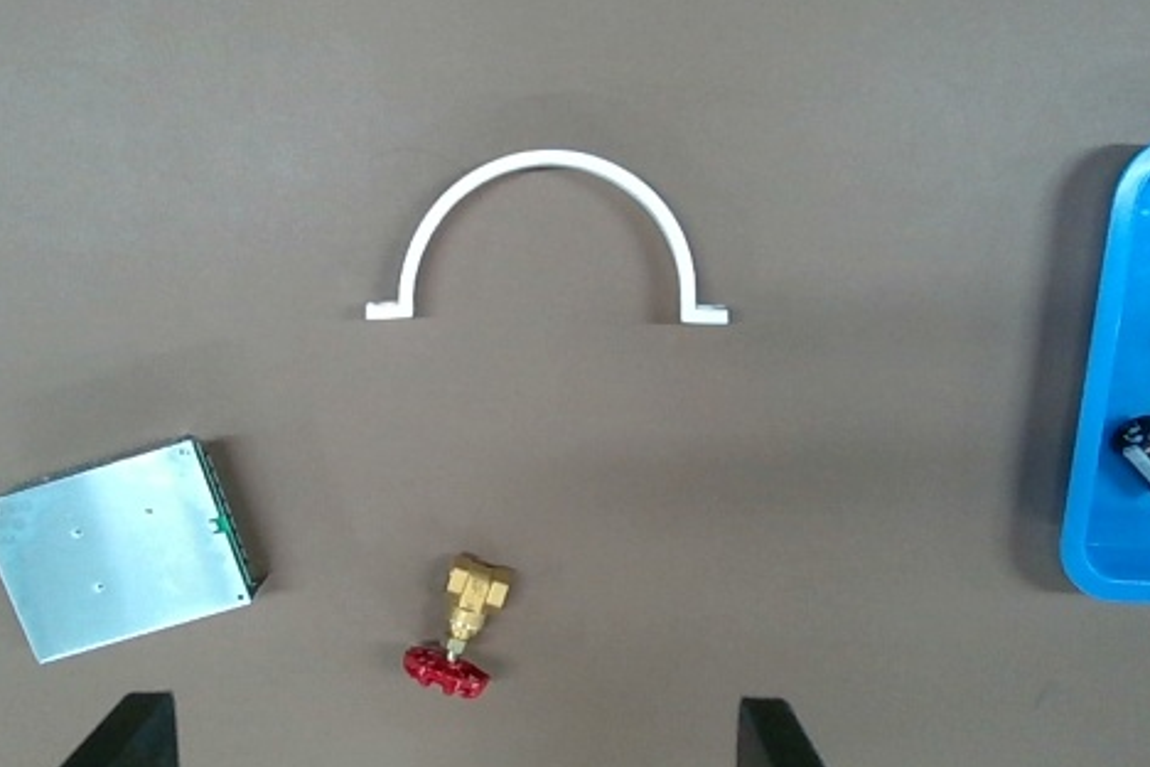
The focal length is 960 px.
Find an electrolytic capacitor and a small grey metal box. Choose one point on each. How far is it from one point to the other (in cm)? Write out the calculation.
Electrolytic capacitor: at (1143, 438), depth ~ 53.6 cm
Small grey metal box: at (119, 549), depth ~ 52.5 cm
Difference across the image ~ 57.9 cm
Depth difference = 53.6 - 52.5 = 1.1 cm
Distance = sqrt(difference across the image**2 + depth difference**2) = sqrt(57.9**2 + 1.1**2) = 57.9 cm
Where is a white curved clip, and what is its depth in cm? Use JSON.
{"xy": [544, 158], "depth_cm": 50.5}
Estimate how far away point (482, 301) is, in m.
0.541
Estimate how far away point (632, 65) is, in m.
0.520
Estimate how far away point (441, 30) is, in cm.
51.4
